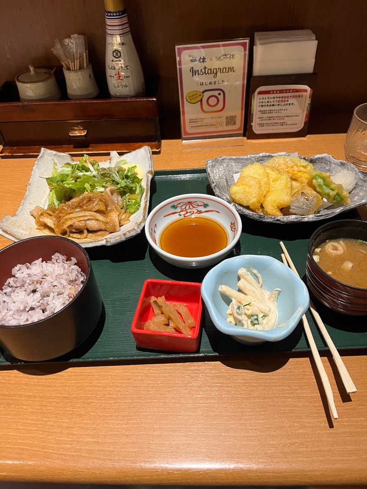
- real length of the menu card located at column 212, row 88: 5.5 inches
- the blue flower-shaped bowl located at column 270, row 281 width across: 4.2 inches
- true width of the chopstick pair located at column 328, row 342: 0.8 inches
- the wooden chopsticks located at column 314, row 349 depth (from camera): 16.5 inches
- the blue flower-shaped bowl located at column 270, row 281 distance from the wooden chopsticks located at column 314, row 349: 3.1 inches
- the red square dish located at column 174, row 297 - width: 2.8 inches
